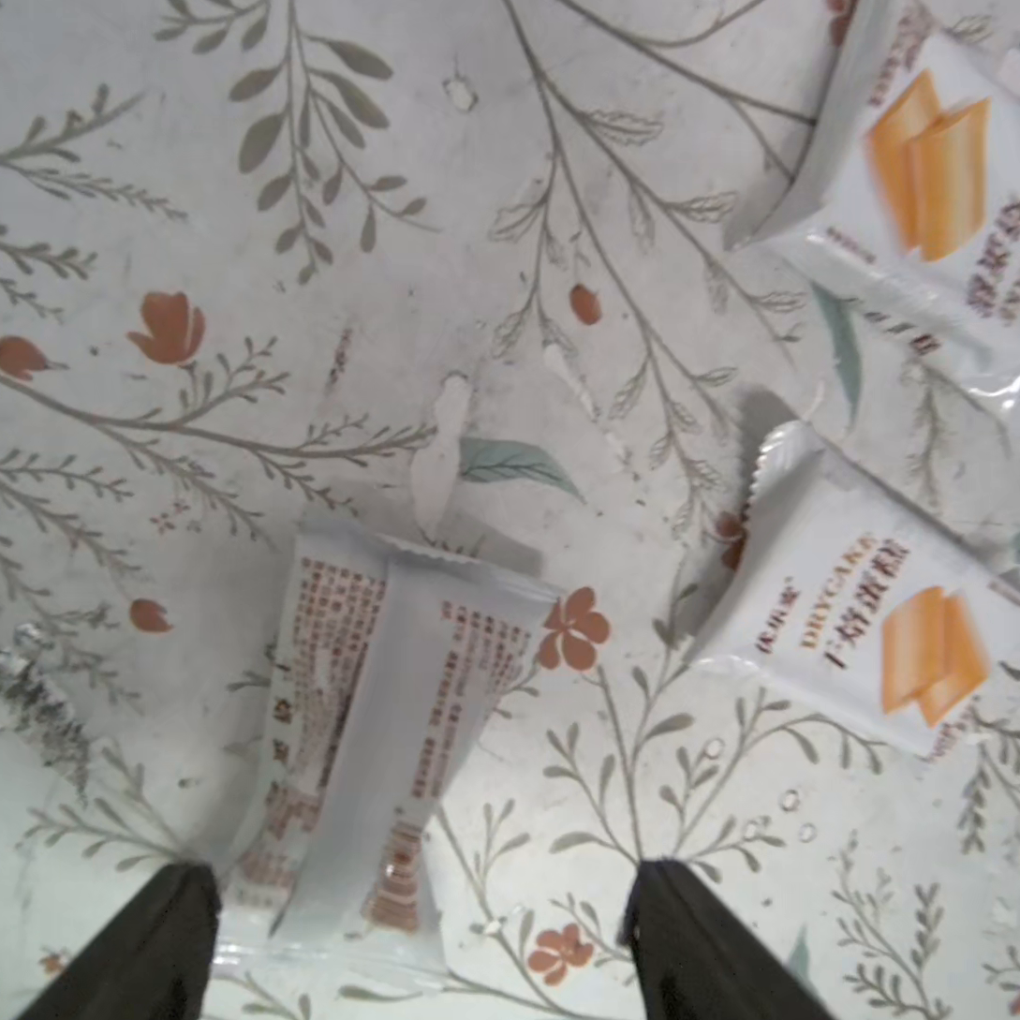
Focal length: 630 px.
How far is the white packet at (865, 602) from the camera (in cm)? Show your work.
Real span ≈ 4.5 cm
Opposite edges: (821, 710), (906, 507)
Span in the image = √((906 - 821)² + (710 - 507)²) = 220 px
Distance = focal length · real span / span in the image = 630 · 4.5 / 220 = 12.9 cm
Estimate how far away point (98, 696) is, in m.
0.118
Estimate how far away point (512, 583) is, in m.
0.127
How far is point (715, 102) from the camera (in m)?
0.125
